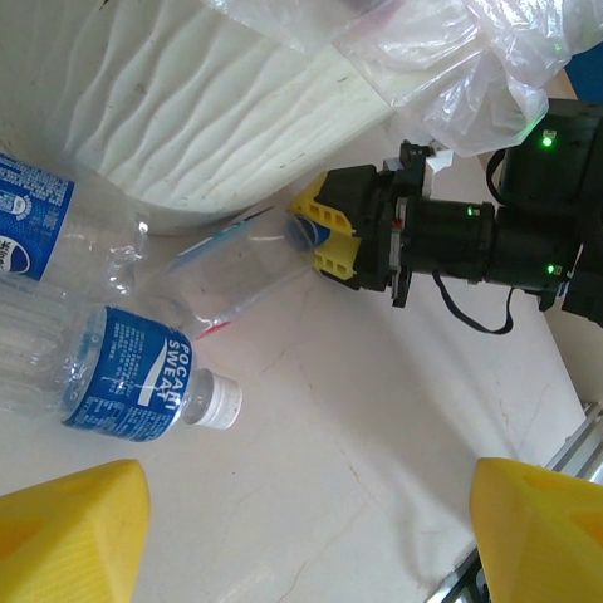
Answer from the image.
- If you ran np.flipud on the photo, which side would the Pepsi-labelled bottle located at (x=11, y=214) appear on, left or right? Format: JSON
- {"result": "left"}
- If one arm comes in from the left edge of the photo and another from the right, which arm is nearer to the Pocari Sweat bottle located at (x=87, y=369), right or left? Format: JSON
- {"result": "left"}
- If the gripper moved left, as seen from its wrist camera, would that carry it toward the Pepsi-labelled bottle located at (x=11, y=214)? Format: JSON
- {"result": "yes"}
